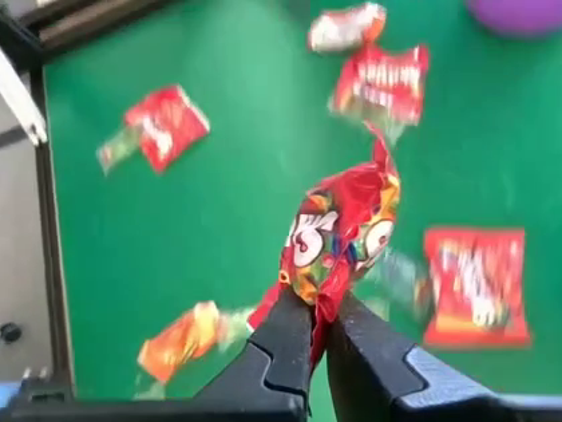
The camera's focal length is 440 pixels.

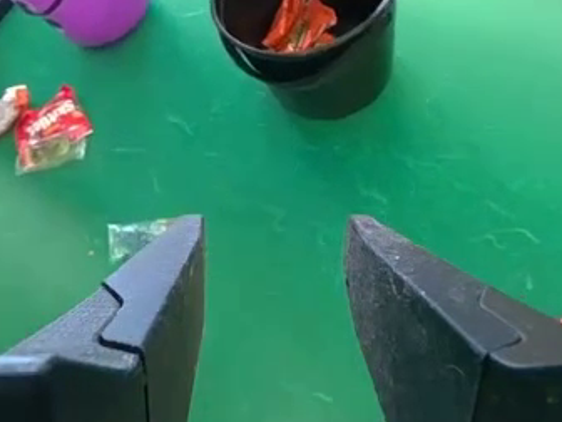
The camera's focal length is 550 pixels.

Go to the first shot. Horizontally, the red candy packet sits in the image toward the right.
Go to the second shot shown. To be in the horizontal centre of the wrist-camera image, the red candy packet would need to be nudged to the right.
